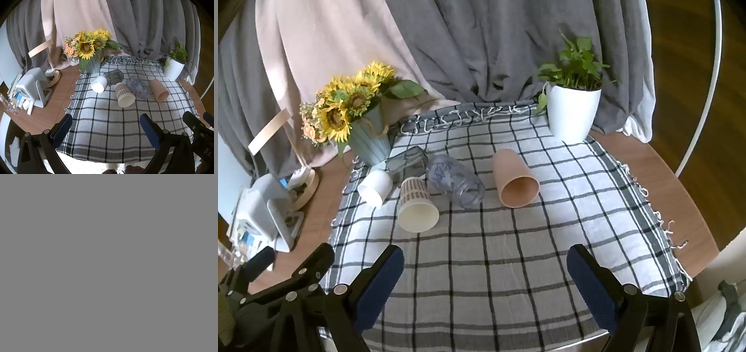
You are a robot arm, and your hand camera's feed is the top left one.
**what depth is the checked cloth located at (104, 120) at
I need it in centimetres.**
The checked cloth located at (104, 120) lies at roughly 30.5 centimetres from the camera.

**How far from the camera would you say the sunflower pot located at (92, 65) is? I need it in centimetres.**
The sunflower pot located at (92, 65) appears at a camera distance of 46.9 centimetres.

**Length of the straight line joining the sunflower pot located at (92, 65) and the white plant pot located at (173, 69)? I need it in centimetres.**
The real-world distance between the sunflower pot located at (92, 65) and the white plant pot located at (173, 69) is approximately 51.7 centimetres.

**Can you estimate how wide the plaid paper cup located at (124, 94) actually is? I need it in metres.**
A grasp on the plaid paper cup located at (124, 94) requires a jaw opening of about 0.061 metres.

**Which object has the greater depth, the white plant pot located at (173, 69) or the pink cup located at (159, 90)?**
Comparing the pink cup located at (159, 90) and the white plant pot located at (173, 69), the more distant object is the white plant pot.

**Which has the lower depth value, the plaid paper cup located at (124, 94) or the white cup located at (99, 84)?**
Depth-wise, of the plaid paper cup located at (124, 94) and the white cup located at (99, 84), the nearer is the plaid paper cup.

